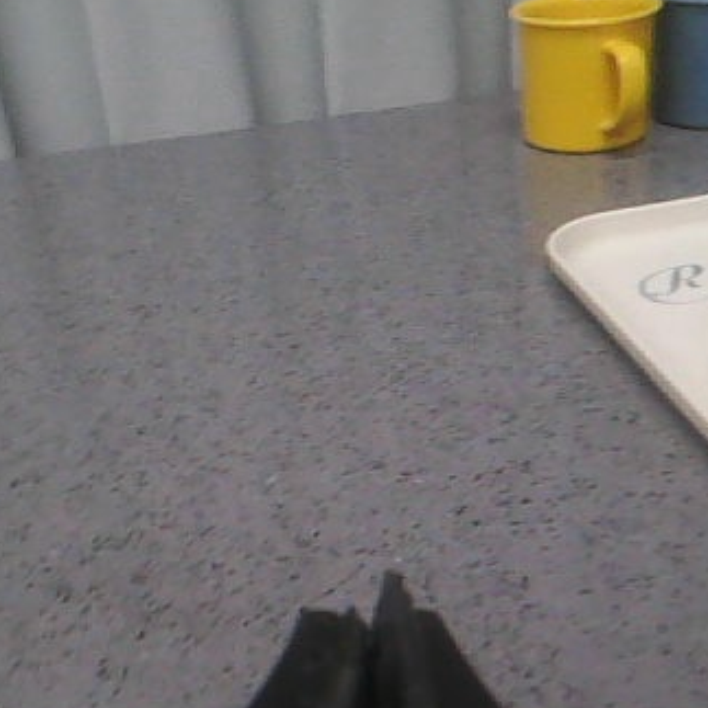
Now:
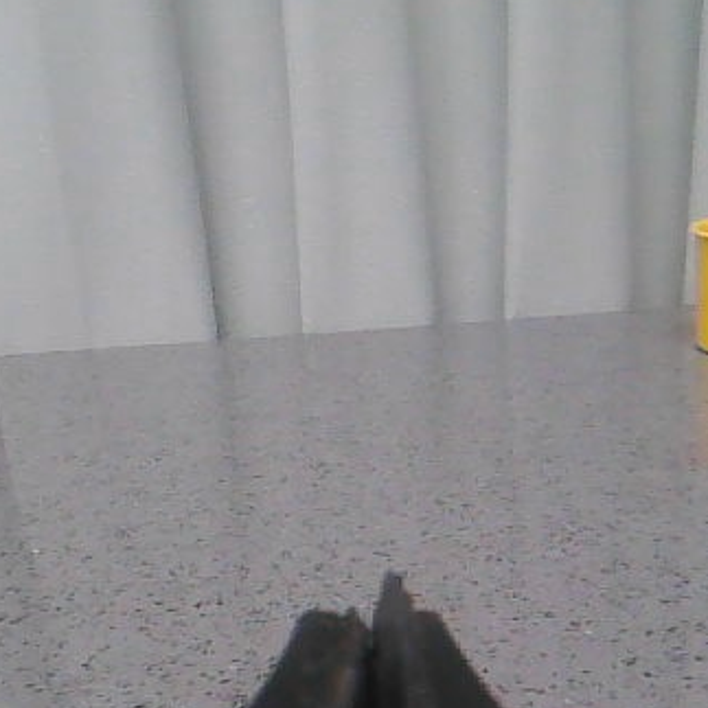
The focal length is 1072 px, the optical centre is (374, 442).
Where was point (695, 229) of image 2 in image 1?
[518, 11]
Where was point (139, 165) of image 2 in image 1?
out of view
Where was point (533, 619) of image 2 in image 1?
[364, 472]
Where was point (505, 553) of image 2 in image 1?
[335, 399]
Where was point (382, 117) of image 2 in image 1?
out of view
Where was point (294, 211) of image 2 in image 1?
[84, 3]
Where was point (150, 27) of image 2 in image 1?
out of view
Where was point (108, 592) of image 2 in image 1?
out of view
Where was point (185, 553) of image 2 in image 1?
out of view
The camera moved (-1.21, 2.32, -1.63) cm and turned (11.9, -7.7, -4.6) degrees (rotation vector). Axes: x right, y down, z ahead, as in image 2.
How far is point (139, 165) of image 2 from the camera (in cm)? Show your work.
In image 1: out of view, so can't triangulate
Estimated depth ≈ 66.5 cm
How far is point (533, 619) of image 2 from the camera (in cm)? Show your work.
In image 1: (364, 472)
Lens distortion: small
Corrected for the turn = (364, 472) rotated by (-11.9, 7.7, 4.6) degrees = (499, 706)
Shift in y = 706 - 619 = 87 px
Pixels from centre = 706 - 442 = 264 px
Depth = (focal length × move down - pixels from centre × move ahead) / shift = (1072 × 2.32 - 264 × (-1.63)) / 87 = (2487.04 - (-430.32)) / 87 = 2917.36 / 87 = 33.5 cm
